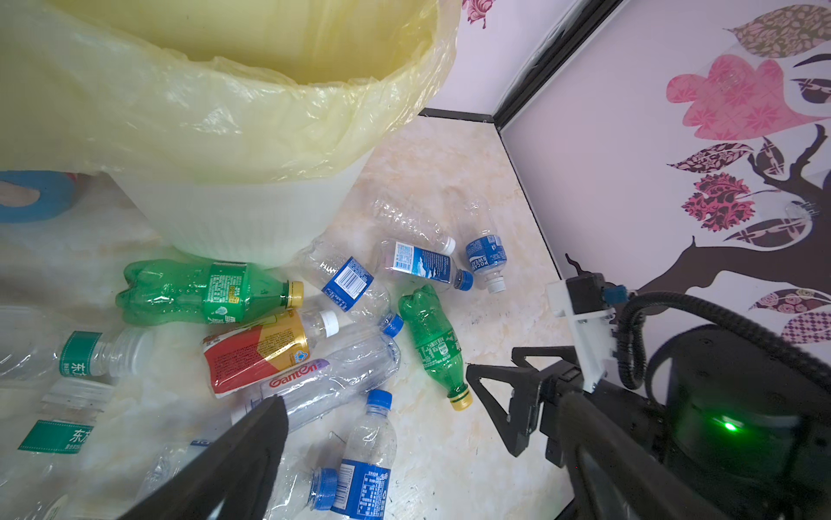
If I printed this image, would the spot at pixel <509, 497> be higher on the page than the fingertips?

No.

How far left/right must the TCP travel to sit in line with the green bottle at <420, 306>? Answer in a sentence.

The lateral move that lines the hand up with the green bottle at <420, 306> is 4 millimeters to the right.

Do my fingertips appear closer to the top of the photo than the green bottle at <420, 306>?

No.

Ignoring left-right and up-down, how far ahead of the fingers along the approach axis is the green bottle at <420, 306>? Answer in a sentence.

Along the gripper's pointing direction, the green bottle at <420, 306> lies ahead of the fingertips by 266 millimeters.

